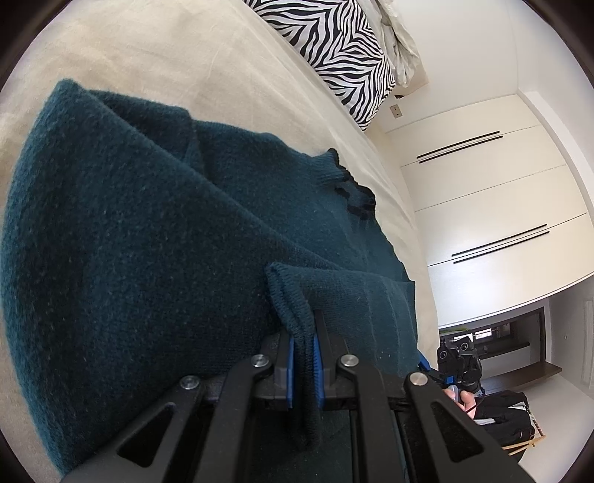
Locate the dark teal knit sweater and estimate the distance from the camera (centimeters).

(141,238), 5.1 centimeters

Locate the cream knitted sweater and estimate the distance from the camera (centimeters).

I don't see a cream knitted sweater.

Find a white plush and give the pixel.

I don't see any white plush in this image.

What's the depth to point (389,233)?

roughly 36.0 centimeters

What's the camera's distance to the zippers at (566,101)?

I can't spot any zippers.

